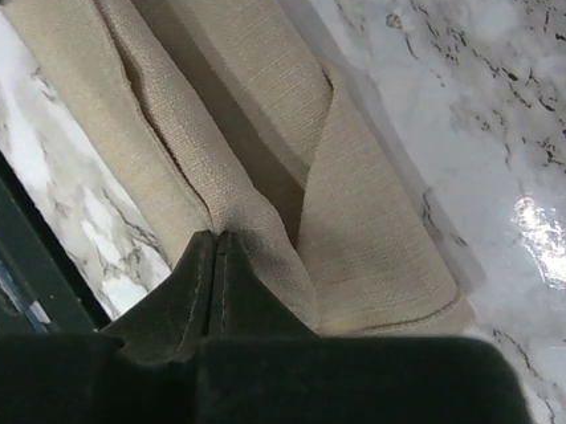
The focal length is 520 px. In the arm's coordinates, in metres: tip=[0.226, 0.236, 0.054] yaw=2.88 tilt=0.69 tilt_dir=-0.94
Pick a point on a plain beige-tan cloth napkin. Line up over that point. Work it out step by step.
Plain beige-tan cloth napkin: pixel (153, 24)
Spot straight below the gripper: (268, 203)
Error right in the image: about -0.044 m
Error up in the image: about 0.052 m
Image right, in the arm's axes = (cos(yaw), sin(yaw)) = (cos(2.88), sin(2.88)) = (-0.966, 0.259)
Image up, in the arm's axes = (-sin(yaw), cos(yaw)) = (-0.259, -0.966)
Move = error right * image right + error up * image up = -0.044 * (-0.966, 0.259) + 0.052 * (-0.259, -0.966) = (0.029, -0.062) m
Target = tip + move = (0.226, 0.236) + (0.029, -0.062) = (0.255, 0.174) m
Distance to move = sqrt(0.029^2 + (-0.062)^2) = 0.068 m
Already lined up (within 0.02 m)? 0.068 >= 0.02, so no
